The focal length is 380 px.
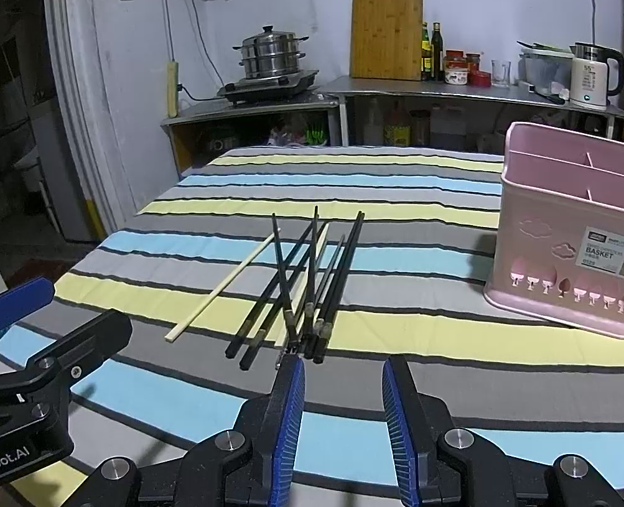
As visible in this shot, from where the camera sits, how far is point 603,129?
108.4 cm

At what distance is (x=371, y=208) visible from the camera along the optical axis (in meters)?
0.469

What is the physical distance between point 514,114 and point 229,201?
138.8cm

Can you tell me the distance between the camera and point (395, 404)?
0.302 ft

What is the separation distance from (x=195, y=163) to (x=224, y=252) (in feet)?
4.367

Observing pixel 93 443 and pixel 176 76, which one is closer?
pixel 93 443

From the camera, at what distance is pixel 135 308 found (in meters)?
0.350

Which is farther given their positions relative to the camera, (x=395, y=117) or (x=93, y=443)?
(x=395, y=117)

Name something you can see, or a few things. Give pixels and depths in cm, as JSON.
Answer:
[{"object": "striped cloth", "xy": [468, 351], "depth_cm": 25.7}, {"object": "pink divided utensil basket", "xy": [586, 238], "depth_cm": 22.6}, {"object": "pale chopstick", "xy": [219, 288], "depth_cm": 36.2}]

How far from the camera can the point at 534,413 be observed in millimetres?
200

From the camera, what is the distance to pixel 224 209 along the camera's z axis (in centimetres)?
51.8

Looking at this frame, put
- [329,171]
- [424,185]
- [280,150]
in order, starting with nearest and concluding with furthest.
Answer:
[424,185] < [329,171] < [280,150]

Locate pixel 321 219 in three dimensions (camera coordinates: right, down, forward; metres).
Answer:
(0.012, -0.040, 0.459)

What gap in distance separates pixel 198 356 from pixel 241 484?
237mm

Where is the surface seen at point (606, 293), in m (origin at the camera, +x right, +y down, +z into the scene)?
(0.229, 0.029, 0.233)

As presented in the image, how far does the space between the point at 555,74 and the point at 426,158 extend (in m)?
1.078

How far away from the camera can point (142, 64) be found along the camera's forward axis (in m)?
1.256

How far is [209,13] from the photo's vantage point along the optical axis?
1.606 metres
